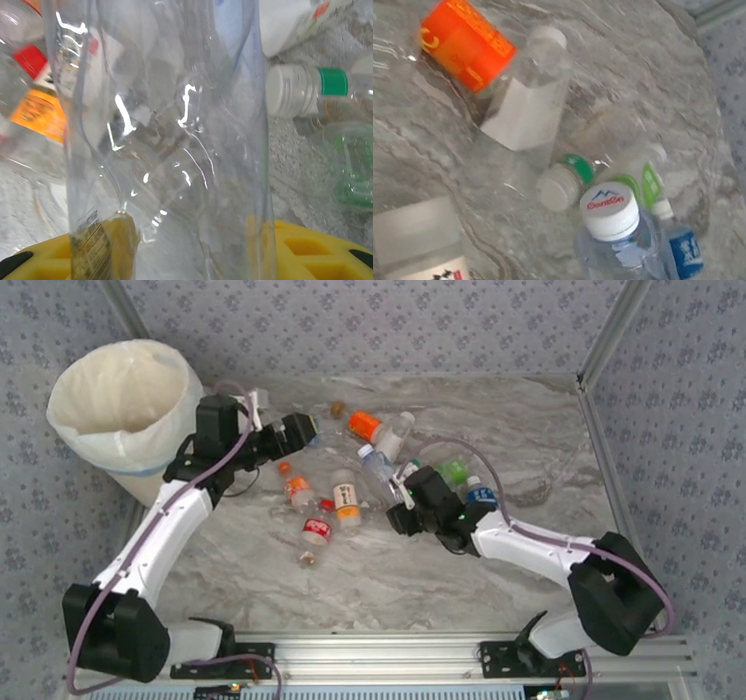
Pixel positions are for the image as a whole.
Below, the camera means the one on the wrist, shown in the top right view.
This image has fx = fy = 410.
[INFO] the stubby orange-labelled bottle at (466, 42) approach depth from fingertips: 27.0 cm.
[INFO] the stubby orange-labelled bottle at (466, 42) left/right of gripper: Left.
